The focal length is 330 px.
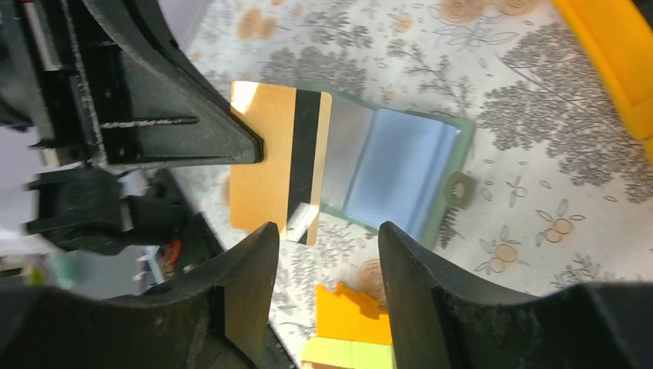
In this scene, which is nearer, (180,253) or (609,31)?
(609,31)

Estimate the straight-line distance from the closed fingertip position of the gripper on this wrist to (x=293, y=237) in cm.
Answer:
4.6

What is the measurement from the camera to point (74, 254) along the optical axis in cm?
63.6

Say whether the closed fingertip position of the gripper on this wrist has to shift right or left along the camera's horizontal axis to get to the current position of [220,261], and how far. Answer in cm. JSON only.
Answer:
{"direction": "left", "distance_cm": 3.1}

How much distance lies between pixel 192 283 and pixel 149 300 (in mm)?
21

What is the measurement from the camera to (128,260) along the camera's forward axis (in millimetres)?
521

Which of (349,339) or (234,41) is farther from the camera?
(234,41)

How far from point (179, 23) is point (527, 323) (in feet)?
2.212

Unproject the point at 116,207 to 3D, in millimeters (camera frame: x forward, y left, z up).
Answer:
(353, 228, -21)

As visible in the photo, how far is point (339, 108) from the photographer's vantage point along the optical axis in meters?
0.320

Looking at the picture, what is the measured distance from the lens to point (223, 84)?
44.6 centimetres

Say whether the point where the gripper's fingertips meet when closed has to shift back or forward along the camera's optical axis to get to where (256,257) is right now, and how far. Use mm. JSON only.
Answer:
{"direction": "back", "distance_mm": 41}

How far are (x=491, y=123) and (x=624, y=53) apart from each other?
0.265 ft

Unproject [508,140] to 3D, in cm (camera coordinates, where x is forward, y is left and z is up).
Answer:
(22.8, -12.3, 3.3)

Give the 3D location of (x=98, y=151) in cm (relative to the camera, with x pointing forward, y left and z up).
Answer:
(17.2, 12.0, 1.9)

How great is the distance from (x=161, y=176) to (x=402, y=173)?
379 mm

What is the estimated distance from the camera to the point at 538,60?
8.83 inches

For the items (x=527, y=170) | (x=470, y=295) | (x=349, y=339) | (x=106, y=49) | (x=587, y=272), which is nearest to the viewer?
(x=470, y=295)

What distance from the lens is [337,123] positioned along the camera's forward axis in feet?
1.040

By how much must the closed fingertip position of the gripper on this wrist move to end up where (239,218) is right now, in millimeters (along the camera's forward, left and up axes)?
(44, 51, 1)

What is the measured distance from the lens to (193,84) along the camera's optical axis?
0.171 metres

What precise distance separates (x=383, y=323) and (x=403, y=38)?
23.4 centimetres

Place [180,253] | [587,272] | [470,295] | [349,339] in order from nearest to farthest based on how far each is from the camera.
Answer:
[470,295] → [587,272] → [349,339] → [180,253]

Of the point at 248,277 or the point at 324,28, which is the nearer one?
the point at 248,277

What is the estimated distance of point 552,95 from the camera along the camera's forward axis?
0.709 ft

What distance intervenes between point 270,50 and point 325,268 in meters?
0.265

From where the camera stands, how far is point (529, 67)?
227 millimetres
